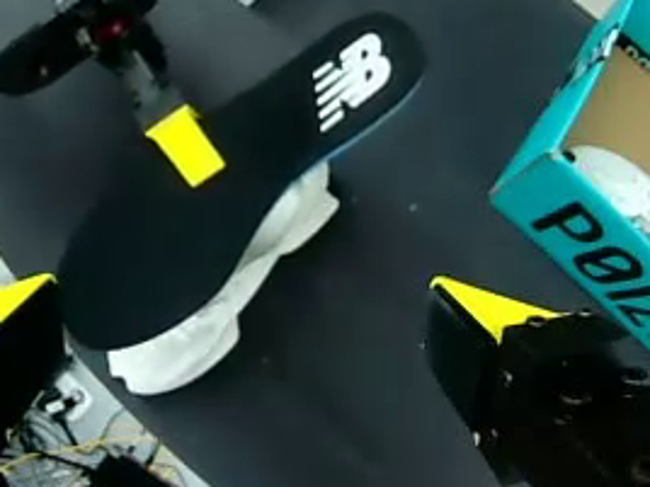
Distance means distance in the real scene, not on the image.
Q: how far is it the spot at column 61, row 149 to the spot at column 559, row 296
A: 22.7 inches
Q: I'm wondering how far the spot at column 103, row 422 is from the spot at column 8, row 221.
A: 29.5 inches
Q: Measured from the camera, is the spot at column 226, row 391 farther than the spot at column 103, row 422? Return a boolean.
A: False
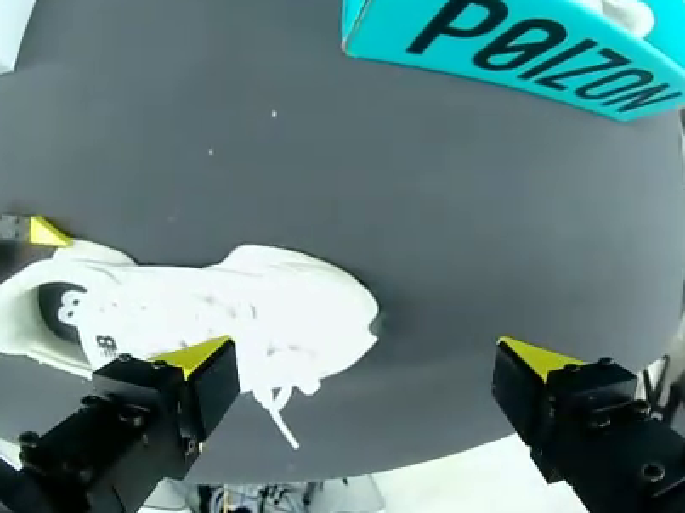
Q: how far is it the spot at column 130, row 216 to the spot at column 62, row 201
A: 3.0 inches
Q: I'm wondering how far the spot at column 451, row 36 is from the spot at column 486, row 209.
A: 6.5 inches
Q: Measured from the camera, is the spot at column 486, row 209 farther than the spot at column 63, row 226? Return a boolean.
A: True
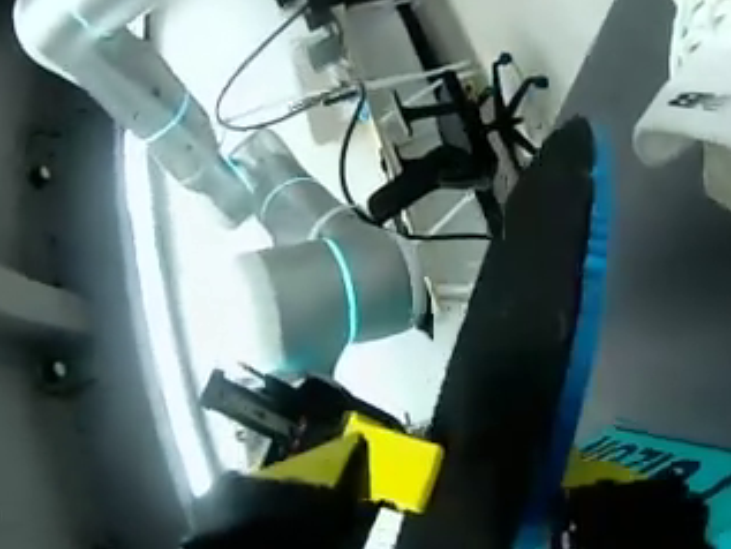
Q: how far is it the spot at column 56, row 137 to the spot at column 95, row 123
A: 14.8 inches
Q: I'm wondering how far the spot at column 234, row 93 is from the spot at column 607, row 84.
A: 143.5 inches
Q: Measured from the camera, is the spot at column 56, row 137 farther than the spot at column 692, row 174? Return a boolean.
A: True
